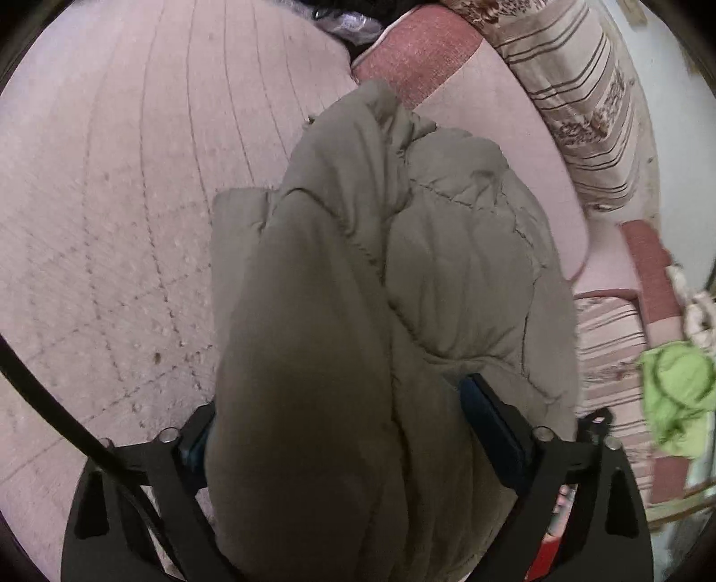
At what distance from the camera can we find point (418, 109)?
1.072 ft

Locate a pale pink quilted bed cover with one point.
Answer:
[112, 179]

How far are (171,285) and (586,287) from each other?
3.199ft

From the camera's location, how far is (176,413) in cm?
9.7

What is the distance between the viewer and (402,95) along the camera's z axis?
1.028ft

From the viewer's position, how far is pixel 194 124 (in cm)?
12.7

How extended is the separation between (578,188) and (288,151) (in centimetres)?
66.4

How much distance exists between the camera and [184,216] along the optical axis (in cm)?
11.9

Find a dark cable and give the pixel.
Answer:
(53, 412)

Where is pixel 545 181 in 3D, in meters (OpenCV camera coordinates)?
(0.365, -0.228, 0.403)

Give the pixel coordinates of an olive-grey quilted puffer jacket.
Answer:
[358,278]

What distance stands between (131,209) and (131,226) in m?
0.010

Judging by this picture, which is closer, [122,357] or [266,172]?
[122,357]

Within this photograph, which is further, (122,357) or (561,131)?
(561,131)

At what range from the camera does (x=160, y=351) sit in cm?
10.0

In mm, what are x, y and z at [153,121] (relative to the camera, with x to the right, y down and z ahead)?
(-125, -109, 107)

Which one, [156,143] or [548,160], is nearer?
[156,143]

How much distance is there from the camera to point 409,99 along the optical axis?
316 mm

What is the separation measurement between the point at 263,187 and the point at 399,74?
0.307m

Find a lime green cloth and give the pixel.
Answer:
(675,394)

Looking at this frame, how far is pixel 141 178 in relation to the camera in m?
0.103
